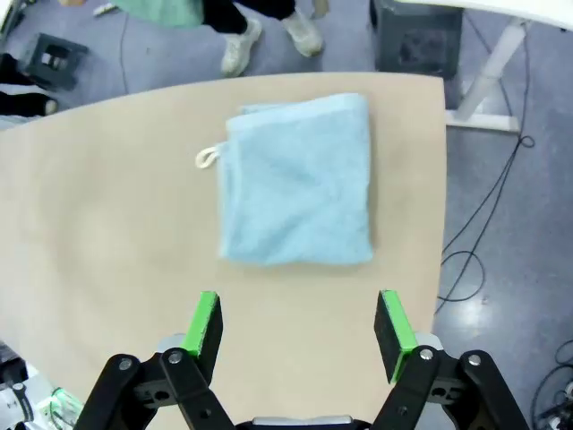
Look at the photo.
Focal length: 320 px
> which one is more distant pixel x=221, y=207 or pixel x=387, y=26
pixel x=387, y=26
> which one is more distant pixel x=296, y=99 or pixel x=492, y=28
pixel x=492, y=28
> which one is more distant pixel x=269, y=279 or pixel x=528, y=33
pixel x=528, y=33
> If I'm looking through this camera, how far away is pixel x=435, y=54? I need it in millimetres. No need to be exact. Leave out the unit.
1037
